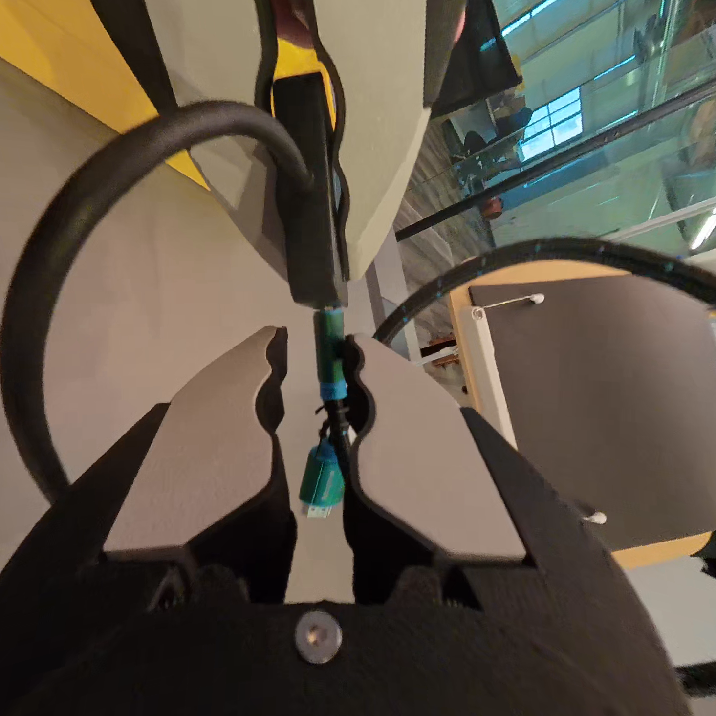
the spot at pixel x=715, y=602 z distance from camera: 142.2 inches
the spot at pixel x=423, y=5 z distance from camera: 3.7 inches
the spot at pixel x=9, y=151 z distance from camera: 8.9 inches
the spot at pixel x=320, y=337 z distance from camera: 5.0 inches
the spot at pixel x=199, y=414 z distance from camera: 3.3 inches
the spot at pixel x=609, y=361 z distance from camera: 18.5 inches
